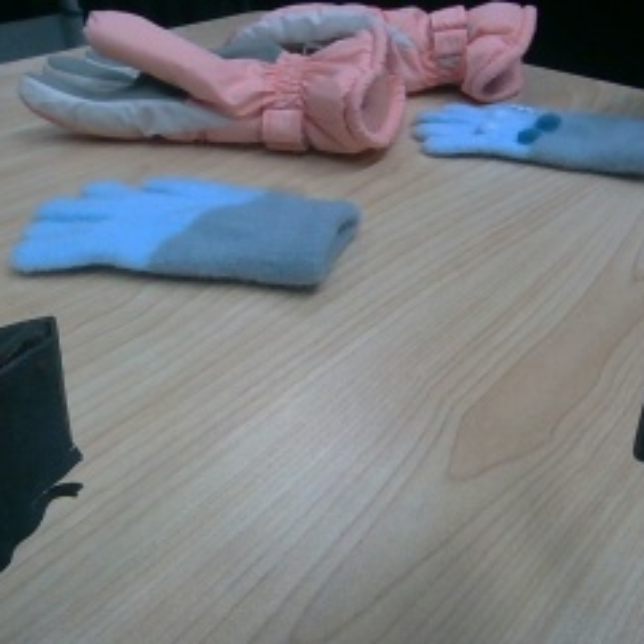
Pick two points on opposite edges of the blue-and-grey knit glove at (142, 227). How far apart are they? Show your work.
Real span ≈ 13.4 cm
Edges: (32, 221), (348, 239)
Apparent span = √((348 - 32)² + (239 - 221)²) = 317 px
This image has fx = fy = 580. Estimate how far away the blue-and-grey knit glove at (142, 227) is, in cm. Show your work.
Depth = focal length · real span / apparent span = 580 · 13.4 / 317 = 24.5 cm
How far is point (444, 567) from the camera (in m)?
0.133
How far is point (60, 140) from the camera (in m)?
0.334
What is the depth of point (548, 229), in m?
0.254
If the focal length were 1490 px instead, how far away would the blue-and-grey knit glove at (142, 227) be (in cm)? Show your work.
Depth = focal length · real span / apparent span = 1490 · 13.4 / 317 = 63.0 cm
